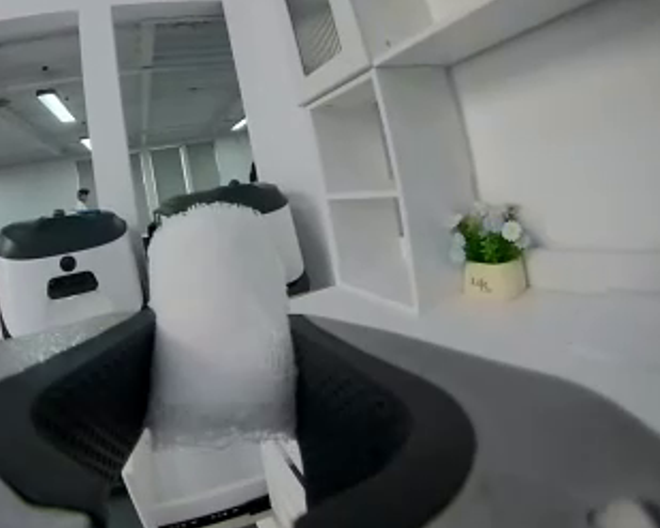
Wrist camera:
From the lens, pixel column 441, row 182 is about 69.5 cm away.
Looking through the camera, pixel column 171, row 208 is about 113.7 cm away.
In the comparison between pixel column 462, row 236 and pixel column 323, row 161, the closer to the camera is pixel column 462, row 236.
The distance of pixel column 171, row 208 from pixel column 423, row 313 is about 94.6 cm.
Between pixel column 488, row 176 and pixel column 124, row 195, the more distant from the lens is pixel column 124, row 195.
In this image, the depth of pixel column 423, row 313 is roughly 71.5 cm.
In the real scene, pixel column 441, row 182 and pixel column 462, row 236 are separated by 11.9 cm, point to point.
